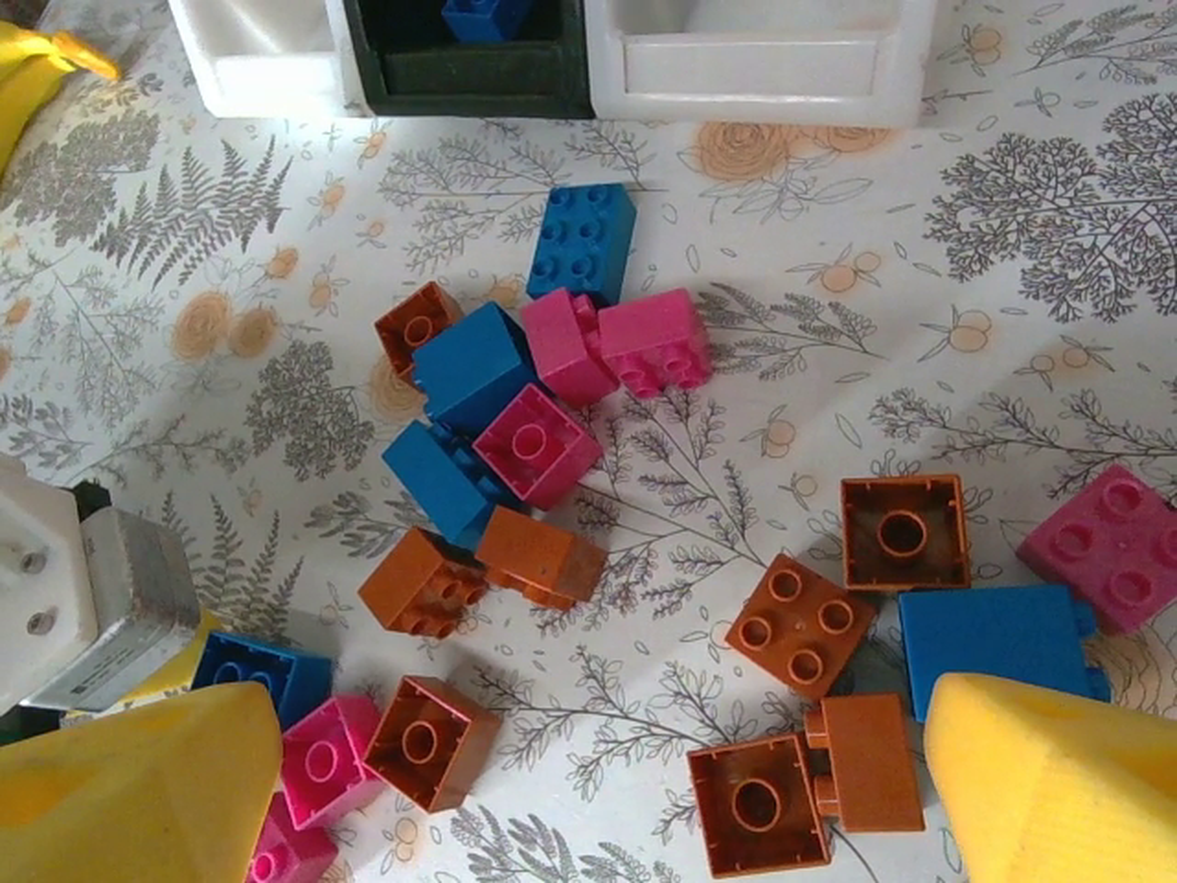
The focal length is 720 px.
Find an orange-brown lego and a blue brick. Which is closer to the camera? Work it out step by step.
Orange-brown lego: at (799, 626), depth: about 20.3 cm
Blue brick: at (585, 234), depth: about 27.7 cm
Compare the depths: 20.3 < 27.7
Answer: orange-brown lego
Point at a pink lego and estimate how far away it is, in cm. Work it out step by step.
Position in the image: (537, 449)
Endpoints: (501, 415), (574, 485)
Size in pixels = sqrt((574 - 501)^2 + (485 - 415)^2) = 101 px
True size: about 3.6 cm
Depth = focal length * true size / size in pixels = 720 * 3.6 / 101 = 25.7 cm
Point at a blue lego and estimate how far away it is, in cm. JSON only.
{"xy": [1023, 633], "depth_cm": 17.3}
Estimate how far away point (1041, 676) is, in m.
0.168
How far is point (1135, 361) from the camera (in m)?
0.210
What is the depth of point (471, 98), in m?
0.309
